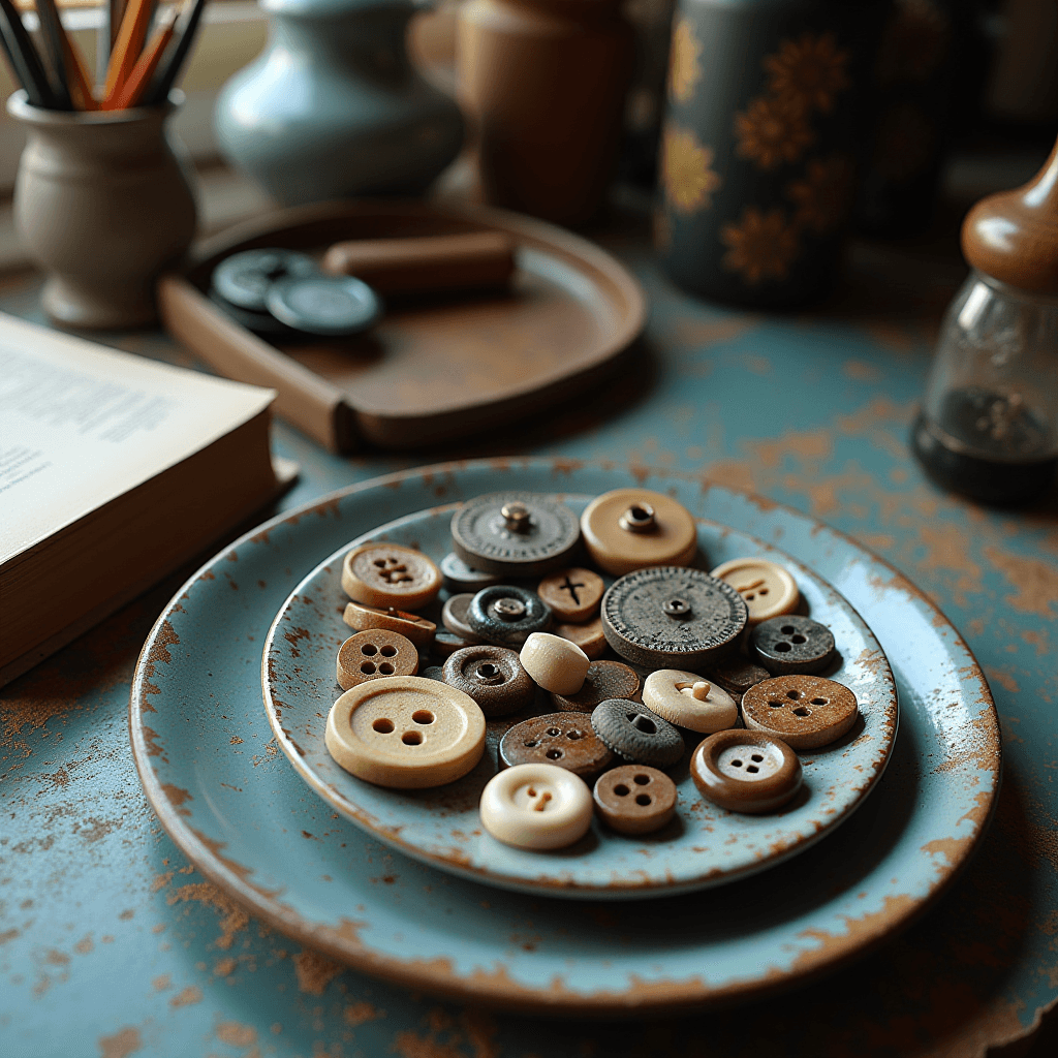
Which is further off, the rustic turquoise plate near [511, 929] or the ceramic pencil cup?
The ceramic pencil cup

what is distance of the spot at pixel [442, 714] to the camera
14.9 inches

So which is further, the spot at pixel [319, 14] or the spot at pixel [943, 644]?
The spot at pixel [319, 14]

